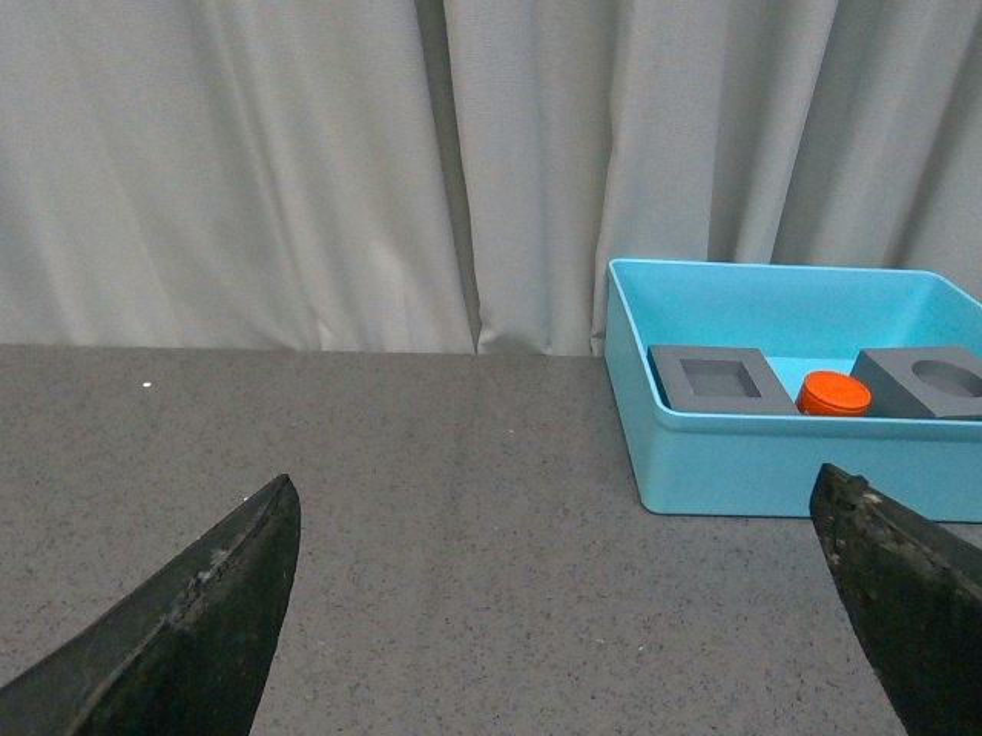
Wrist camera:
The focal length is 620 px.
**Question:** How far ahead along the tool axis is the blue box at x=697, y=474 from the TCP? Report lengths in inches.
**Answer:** roughly 9.9 in

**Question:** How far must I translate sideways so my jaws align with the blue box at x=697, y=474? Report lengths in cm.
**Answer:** 13.3 cm to the right

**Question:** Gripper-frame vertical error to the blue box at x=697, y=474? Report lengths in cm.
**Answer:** 20.2 cm down

